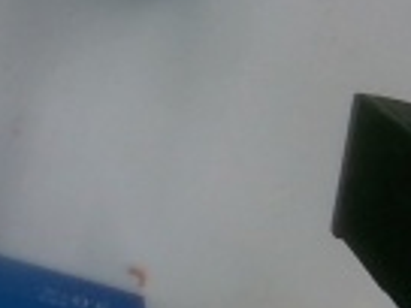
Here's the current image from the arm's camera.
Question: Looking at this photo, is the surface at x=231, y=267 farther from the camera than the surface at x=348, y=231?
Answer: yes

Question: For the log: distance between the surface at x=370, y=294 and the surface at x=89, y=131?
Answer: 158 mm

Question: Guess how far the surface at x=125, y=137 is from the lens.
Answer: Approximately 316 mm.

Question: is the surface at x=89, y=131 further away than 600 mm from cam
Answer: no

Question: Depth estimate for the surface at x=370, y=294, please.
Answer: 352 mm from the camera.

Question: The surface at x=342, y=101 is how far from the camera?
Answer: It's roughly 330 mm from the lens.

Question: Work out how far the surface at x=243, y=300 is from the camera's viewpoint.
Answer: It's about 343 mm away.

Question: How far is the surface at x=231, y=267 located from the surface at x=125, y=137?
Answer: I get 83 mm.

